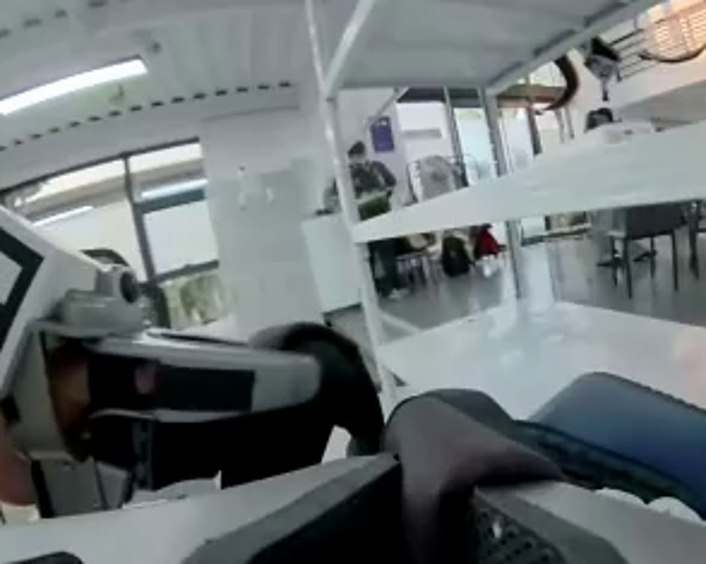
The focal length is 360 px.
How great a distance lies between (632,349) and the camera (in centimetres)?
65.3

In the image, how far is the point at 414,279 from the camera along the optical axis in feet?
13.605

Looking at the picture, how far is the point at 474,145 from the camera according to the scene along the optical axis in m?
5.091

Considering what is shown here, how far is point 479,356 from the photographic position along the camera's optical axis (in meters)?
0.860

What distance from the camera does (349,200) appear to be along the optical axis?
107.4 centimetres

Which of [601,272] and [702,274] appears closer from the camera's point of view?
[702,274]

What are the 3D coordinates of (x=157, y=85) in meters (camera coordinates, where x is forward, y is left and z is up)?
(3.437, 2.098, 2.030)

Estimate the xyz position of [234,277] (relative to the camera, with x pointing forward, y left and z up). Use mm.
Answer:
(3899, 1275, 52)

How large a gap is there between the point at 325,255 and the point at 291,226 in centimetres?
48.2

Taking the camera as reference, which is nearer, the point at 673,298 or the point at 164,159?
the point at 673,298

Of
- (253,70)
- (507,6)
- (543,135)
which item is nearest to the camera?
(507,6)

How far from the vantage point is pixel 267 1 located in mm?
2226

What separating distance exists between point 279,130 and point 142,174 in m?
1.776

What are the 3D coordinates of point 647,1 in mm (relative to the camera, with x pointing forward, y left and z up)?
(533, -631, 651)

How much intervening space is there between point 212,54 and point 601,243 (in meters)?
3.999

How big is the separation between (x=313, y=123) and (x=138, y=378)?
15.472 ft

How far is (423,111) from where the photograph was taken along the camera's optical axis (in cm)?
488.0

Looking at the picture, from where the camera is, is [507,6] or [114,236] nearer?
[507,6]

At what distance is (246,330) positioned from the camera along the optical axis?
156.13 inches

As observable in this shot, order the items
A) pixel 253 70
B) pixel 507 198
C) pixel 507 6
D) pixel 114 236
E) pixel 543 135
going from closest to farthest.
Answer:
1. pixel 507 198
2. pixel 507 6
3. pixel 253 70
4. pixel 114 236
5. pixel 543 135

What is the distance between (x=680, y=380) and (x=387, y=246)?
3.513 meters

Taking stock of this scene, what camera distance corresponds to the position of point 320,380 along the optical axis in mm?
183

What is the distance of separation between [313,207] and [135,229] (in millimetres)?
2245
